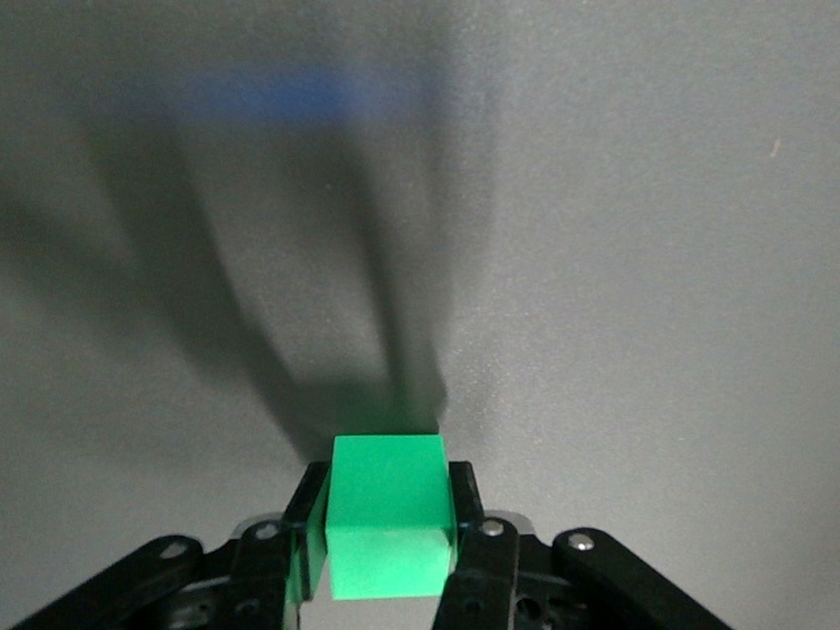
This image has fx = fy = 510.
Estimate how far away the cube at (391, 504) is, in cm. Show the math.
Actual size ≈ 4.5 cm
Opposite edges: (391, 435), (391, 597)
Apparent size = 597 - 435 = 162 px
Depth = focal length · actual size / apparent size = 510 · 4.5 / 162 = 14.2 cm
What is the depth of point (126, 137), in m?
0.104
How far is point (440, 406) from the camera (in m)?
0.156
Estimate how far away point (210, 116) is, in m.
0.104
